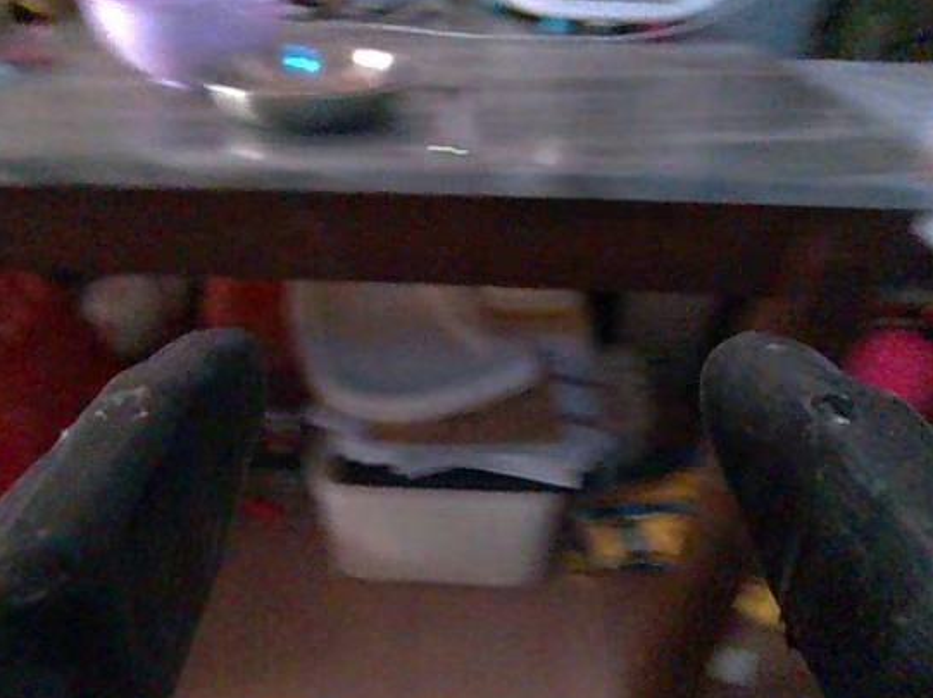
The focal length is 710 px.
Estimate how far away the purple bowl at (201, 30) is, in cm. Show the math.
True size ≈ 12.2 cm
Edge pixels: (92, 30), (278, 30)
Apparent size = 278 - 92 = 186 px
Depth = focal length * true size / apparent size = 710 * 12.2 / 186 = 46.6 cm
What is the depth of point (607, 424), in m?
0.901
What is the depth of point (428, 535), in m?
0.930
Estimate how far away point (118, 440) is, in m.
0.067
